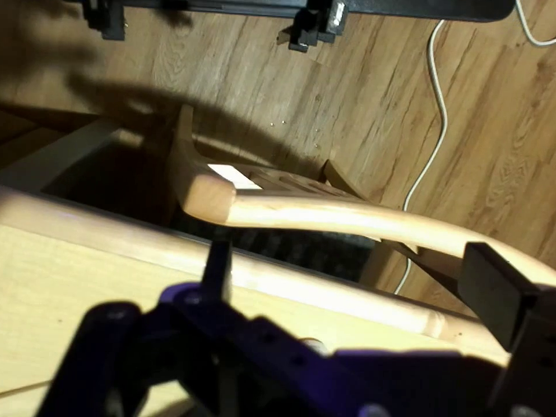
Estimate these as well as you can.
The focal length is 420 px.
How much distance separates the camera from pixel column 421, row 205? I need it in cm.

Roughly 139.7 cm from the viewpoint.

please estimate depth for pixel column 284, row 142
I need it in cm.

Its depth is about 122.3 cm.

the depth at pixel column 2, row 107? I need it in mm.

1036 mm.

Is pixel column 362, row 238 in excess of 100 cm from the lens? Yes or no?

no

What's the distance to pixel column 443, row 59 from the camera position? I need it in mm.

The depth is 1250 mm.

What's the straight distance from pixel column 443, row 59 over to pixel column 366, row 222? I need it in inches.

About 43.3 in, straight-line.

